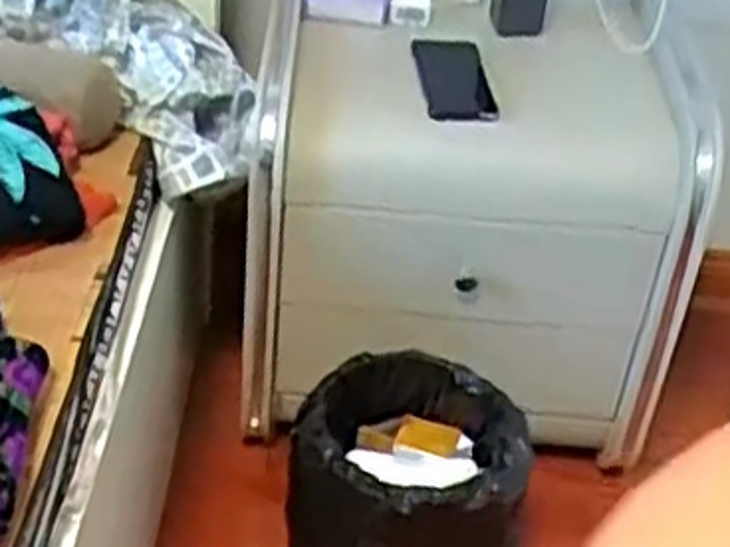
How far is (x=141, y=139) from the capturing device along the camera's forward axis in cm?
135.1

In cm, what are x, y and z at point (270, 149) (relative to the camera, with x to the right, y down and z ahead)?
(-10.5, -13.8, 138.1)

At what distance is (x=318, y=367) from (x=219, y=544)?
26.0 centimetres

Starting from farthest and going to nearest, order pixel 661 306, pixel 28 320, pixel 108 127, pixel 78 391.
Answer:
pixel 661 306, pixel 108 127, pixel 28 320, pixel 78 391

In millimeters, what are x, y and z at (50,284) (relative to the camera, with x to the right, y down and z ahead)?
(-294, 10, 1150)

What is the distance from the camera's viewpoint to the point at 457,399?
1.301 m

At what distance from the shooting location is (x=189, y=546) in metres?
1.502

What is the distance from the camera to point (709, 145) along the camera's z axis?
139.2 cm

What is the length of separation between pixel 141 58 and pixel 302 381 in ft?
1.579

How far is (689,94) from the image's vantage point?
1.880m

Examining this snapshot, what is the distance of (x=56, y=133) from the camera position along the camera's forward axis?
126.0 centimetres

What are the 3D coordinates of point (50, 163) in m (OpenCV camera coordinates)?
(-0.300, -0.105, 1.176)

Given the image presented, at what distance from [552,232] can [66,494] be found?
67.7 centimetres

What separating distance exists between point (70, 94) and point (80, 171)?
0.130 metres

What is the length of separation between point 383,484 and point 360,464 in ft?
0.121

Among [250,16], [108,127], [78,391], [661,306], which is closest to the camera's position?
[78,391]

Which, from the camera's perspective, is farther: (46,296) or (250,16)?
(250,16)

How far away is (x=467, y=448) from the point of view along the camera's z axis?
1267 mm

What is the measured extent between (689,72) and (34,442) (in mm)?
1216

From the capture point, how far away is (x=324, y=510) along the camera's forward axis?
1221 mm

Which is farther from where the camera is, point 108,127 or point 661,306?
point 661,306

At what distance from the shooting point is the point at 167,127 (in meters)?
1.382

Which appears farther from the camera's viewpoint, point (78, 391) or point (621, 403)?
point (621, 403)
